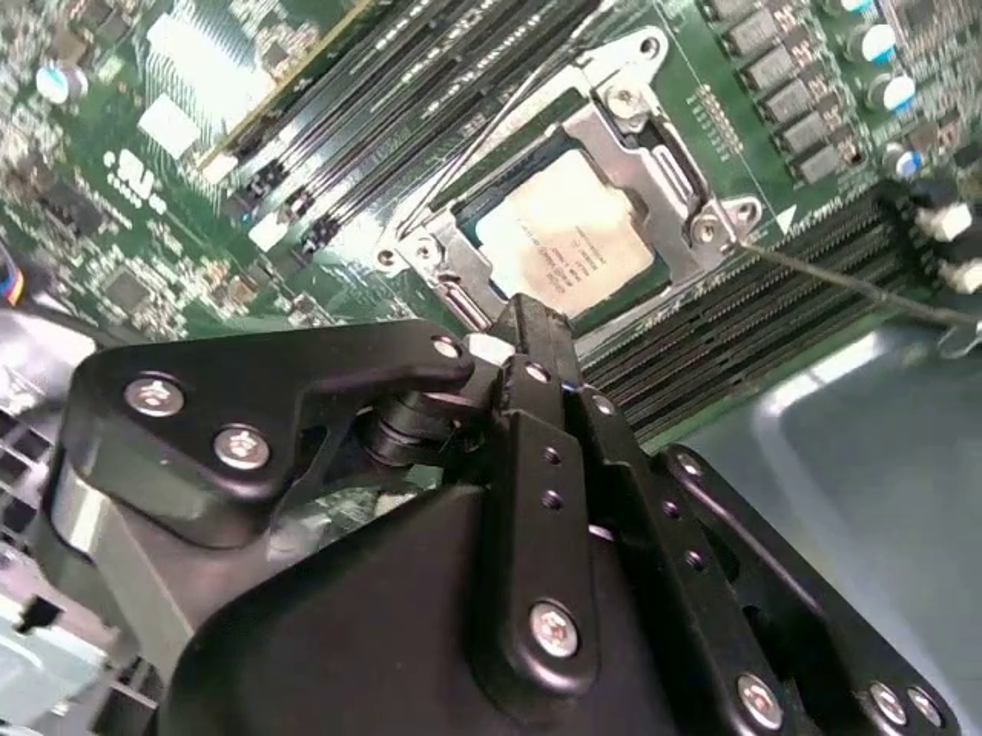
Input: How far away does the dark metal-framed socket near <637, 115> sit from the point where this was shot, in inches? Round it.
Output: 7
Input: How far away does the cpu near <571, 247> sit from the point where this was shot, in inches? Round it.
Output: 7
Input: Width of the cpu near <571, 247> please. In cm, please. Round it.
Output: 5
